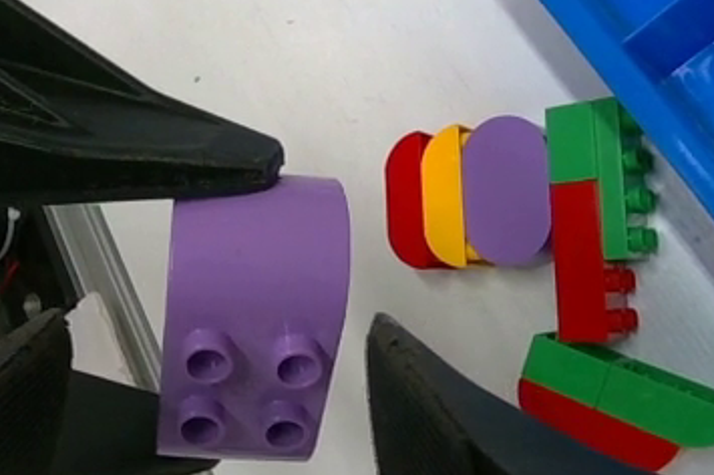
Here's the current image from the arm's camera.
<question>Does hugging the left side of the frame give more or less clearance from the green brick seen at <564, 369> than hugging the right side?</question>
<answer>more</answer>
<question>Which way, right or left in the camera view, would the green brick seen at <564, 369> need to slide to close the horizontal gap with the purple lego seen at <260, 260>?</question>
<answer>left</answer>
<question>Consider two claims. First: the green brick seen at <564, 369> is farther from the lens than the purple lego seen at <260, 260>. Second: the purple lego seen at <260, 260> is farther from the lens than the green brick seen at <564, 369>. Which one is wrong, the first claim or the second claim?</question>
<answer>the second claim</answer>
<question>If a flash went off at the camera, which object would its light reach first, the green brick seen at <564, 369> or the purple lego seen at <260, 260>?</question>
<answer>the purple lego</answer>
